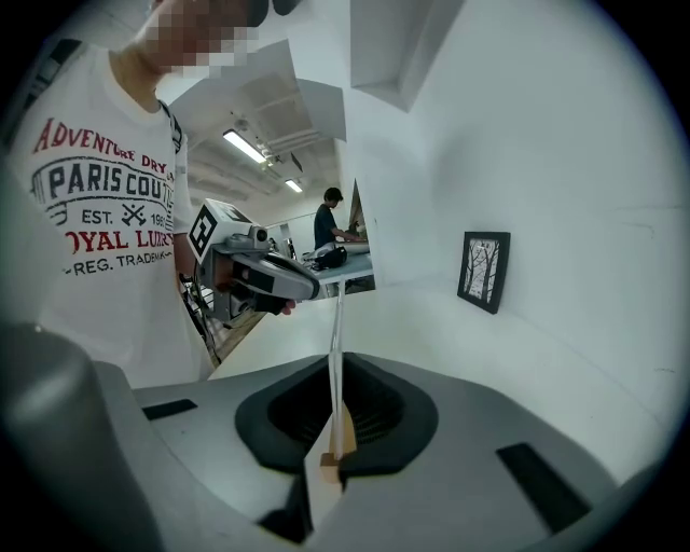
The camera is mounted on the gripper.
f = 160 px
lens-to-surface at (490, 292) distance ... 0.25 m
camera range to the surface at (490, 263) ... 0.25 m
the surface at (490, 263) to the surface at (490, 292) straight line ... 0.06 m
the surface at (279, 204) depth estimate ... 4.99 m
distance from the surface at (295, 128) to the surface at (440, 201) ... 3.29 m
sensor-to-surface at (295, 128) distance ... 2.32 m
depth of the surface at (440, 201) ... 0.40 m
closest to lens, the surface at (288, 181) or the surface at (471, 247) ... The surface at (471, 247)
